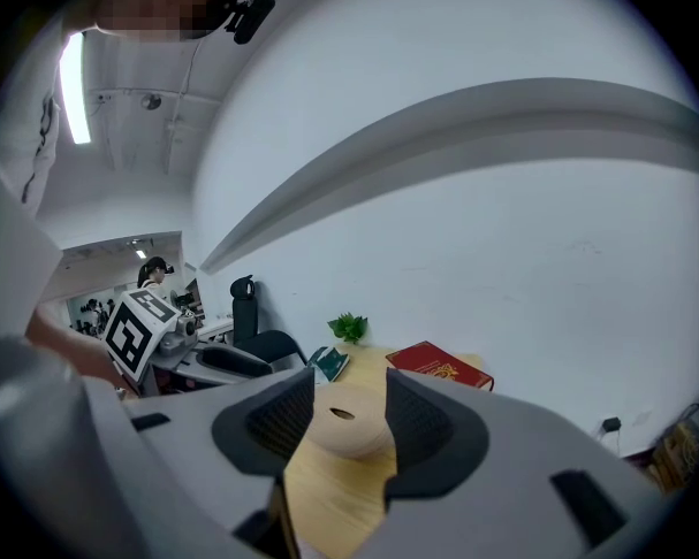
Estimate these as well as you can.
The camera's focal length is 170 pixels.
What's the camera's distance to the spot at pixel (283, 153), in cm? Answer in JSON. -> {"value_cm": 64.8}
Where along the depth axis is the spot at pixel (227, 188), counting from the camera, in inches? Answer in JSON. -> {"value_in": 42.7}
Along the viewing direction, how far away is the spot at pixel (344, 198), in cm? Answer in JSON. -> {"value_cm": 70.7}
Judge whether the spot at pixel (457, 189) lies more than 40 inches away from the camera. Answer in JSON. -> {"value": false}
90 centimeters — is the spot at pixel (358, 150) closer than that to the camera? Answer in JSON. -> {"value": true}
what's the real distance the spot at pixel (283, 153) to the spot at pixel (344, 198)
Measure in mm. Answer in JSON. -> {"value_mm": 346}
